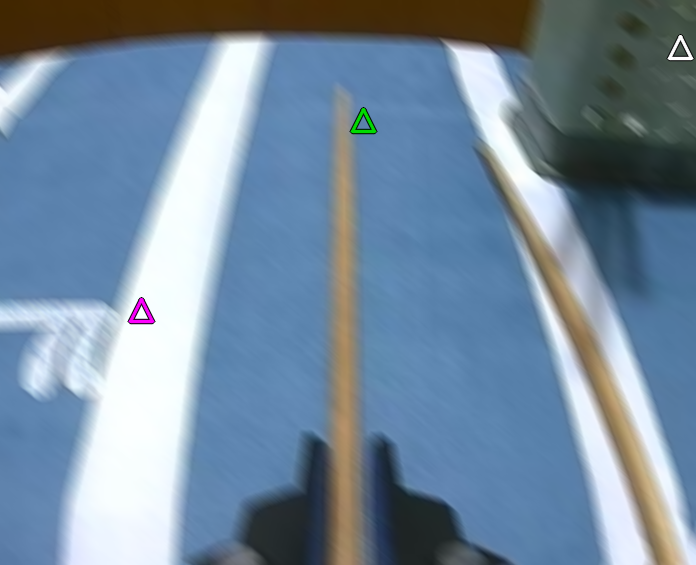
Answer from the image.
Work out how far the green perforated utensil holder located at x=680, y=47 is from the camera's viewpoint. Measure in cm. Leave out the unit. 17
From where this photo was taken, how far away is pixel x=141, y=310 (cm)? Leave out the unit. 16
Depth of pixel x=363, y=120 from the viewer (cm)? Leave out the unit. 24
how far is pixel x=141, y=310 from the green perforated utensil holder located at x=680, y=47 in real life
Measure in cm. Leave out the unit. 22
